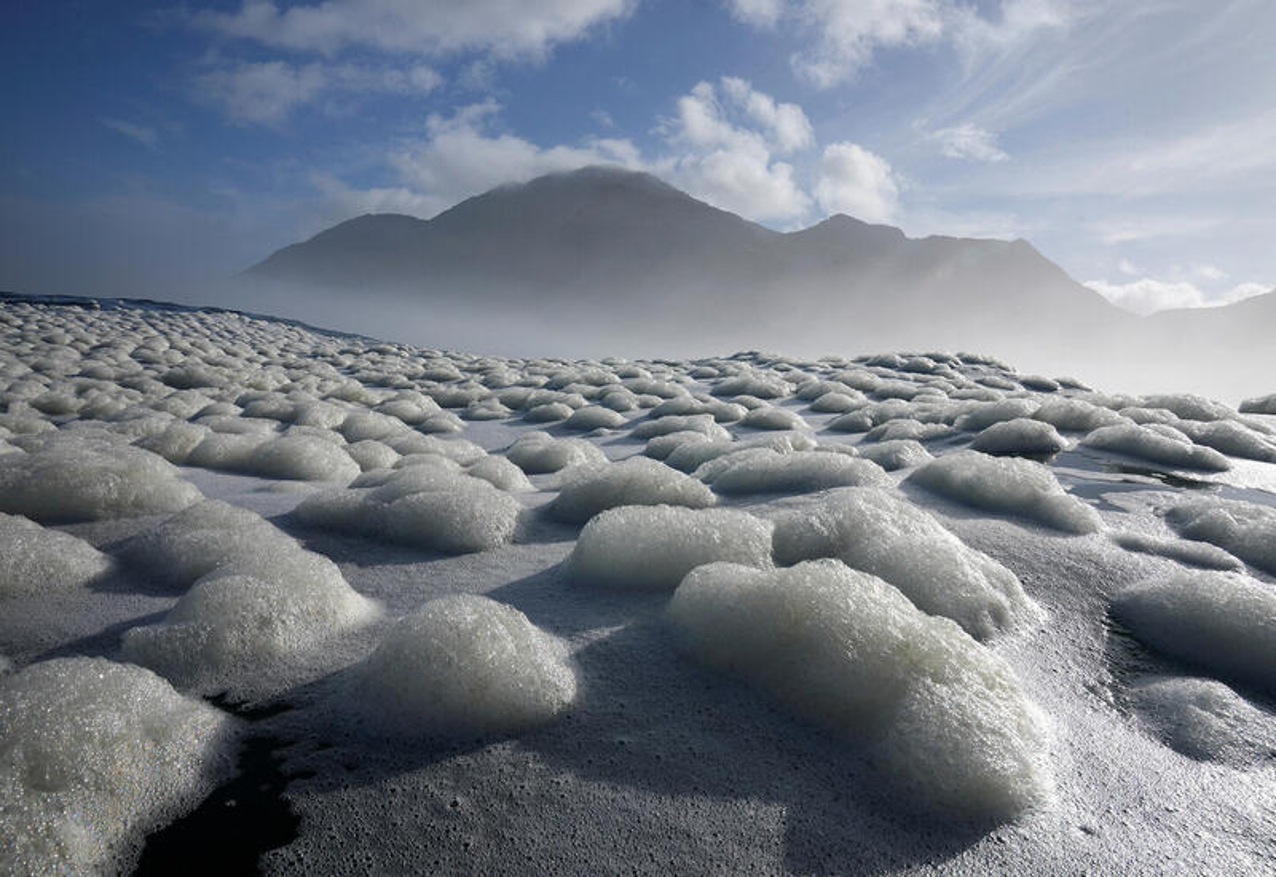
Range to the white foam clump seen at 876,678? 0.708 meters
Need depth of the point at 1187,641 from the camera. 0.877 meters
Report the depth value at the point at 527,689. 0.698 meters
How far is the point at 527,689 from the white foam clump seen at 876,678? 0.329 meters
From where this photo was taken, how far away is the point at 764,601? 0.783 meters
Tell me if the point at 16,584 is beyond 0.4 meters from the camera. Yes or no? yes
